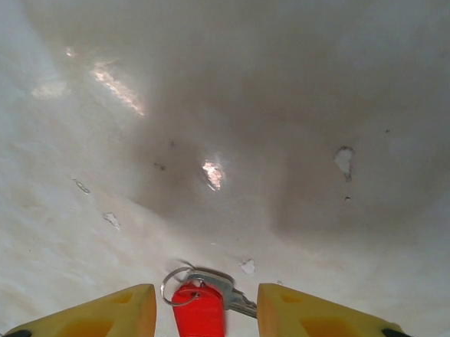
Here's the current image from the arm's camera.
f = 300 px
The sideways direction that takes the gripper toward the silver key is right.
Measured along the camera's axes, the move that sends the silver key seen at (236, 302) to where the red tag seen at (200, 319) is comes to 1.6 cm to the left, 0.8 cm down and 0.2 cm forward.
